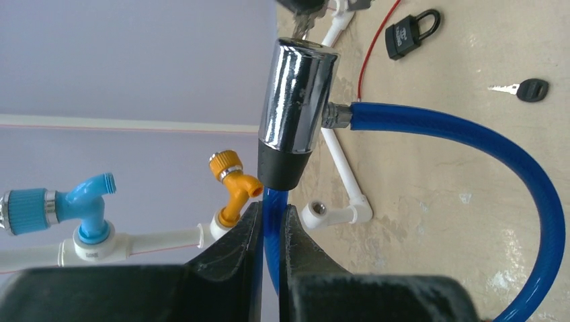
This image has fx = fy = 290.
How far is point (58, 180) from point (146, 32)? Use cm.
41.3 cm.

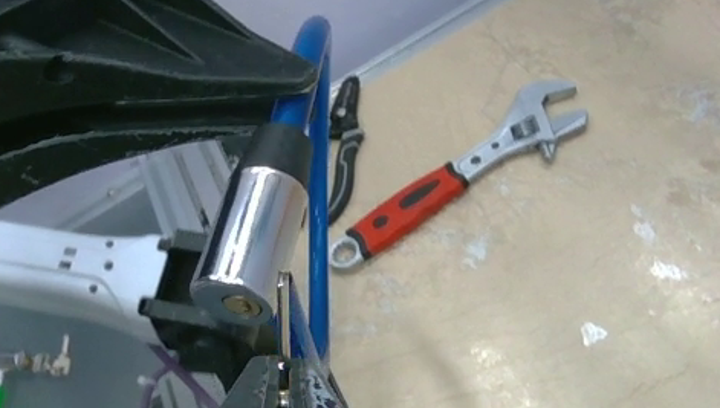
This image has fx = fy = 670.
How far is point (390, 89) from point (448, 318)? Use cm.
25.9 cm.

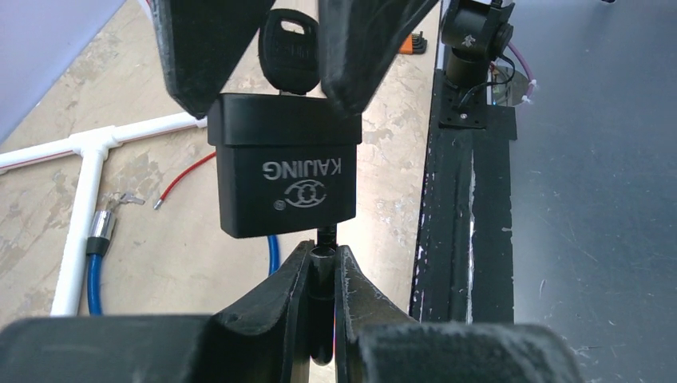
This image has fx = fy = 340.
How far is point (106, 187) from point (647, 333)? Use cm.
71.4 cm.

